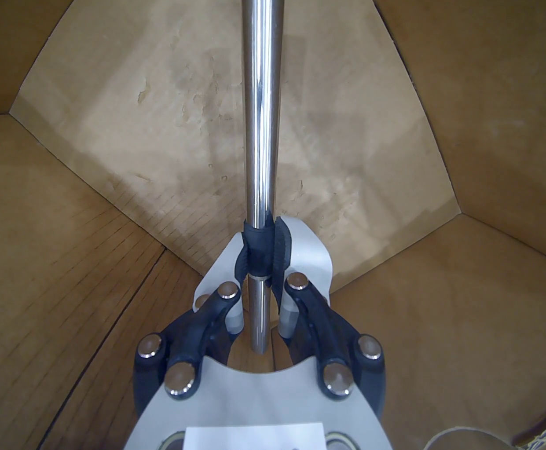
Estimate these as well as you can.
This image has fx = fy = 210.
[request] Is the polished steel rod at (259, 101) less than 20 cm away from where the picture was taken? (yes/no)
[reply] yes
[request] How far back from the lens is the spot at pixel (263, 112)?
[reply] 8.1 cm
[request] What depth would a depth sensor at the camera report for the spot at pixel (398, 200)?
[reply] 17.9 cm
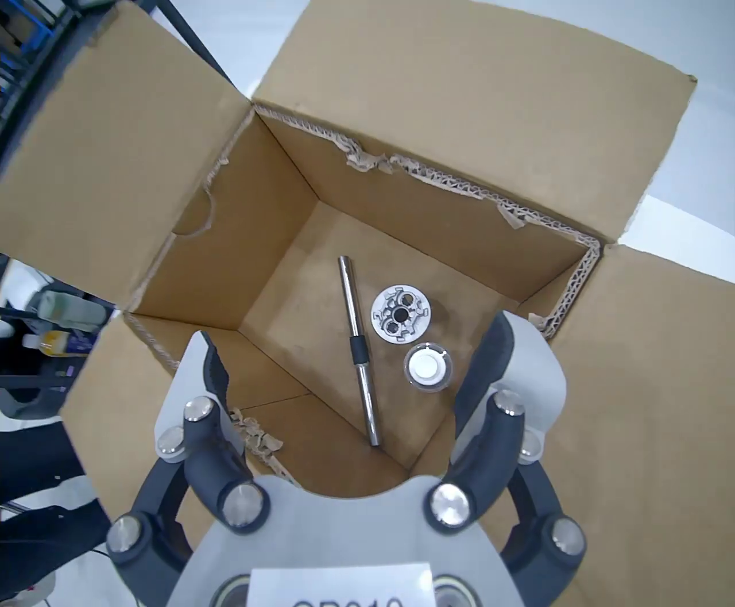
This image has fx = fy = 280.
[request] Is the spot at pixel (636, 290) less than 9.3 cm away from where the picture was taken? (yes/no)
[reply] no
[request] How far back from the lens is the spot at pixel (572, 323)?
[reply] 14.8 cm
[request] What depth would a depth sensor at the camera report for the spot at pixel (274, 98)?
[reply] 24.3 cm
